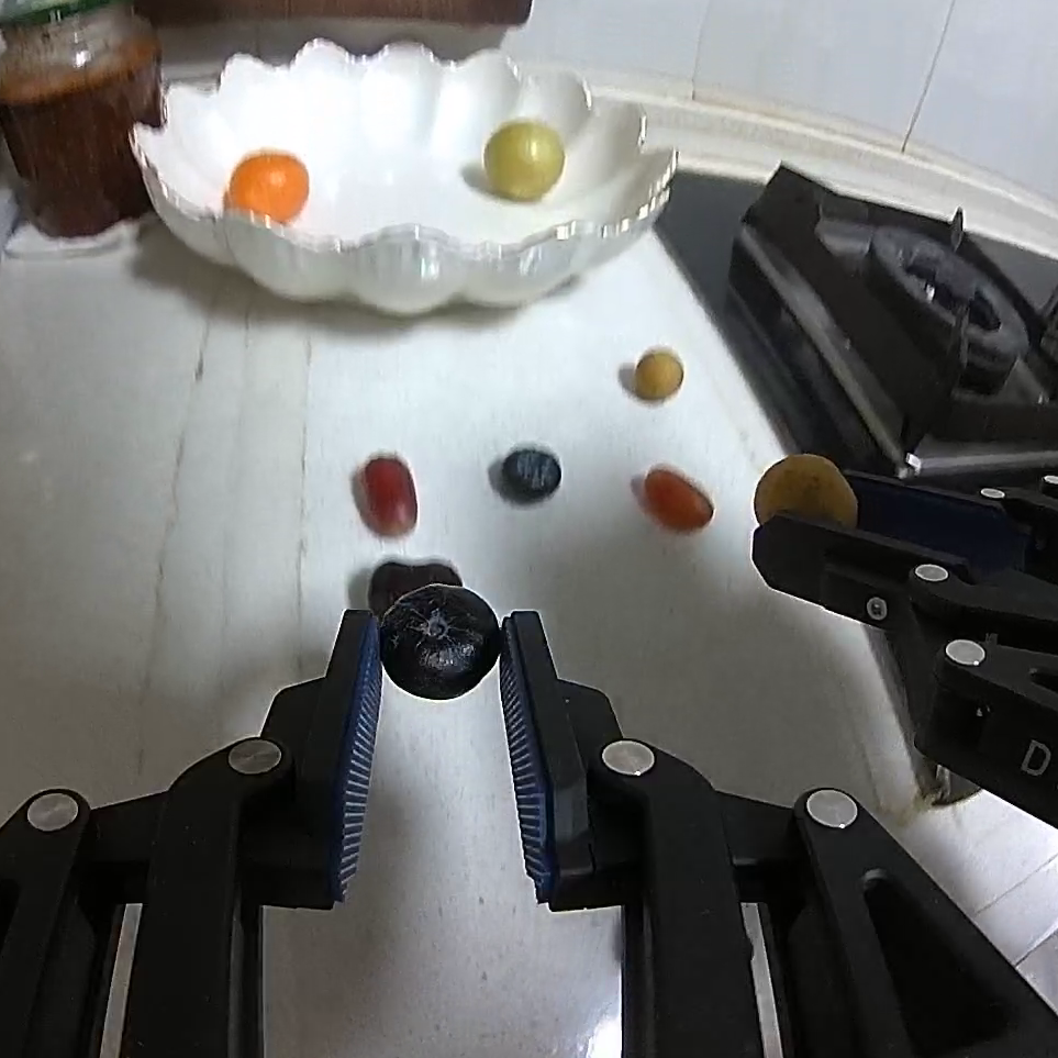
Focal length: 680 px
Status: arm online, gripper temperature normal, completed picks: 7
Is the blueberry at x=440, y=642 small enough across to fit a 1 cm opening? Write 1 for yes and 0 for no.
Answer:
0
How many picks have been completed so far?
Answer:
7 picks
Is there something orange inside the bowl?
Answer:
Yes, there is.
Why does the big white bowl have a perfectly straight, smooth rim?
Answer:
It doesn't; the white bowl's rim is scalloped and wavy.
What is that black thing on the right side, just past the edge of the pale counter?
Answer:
A gas stove burner.
